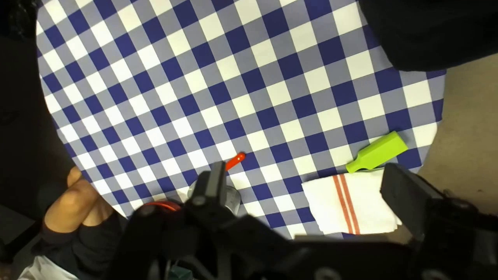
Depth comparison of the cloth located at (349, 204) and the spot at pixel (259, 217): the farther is the spot at pixel (259, 217).
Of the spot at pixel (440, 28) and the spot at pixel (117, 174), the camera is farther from the spot at pixel (117, 174).
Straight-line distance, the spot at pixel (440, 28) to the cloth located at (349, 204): 38.1 cm.
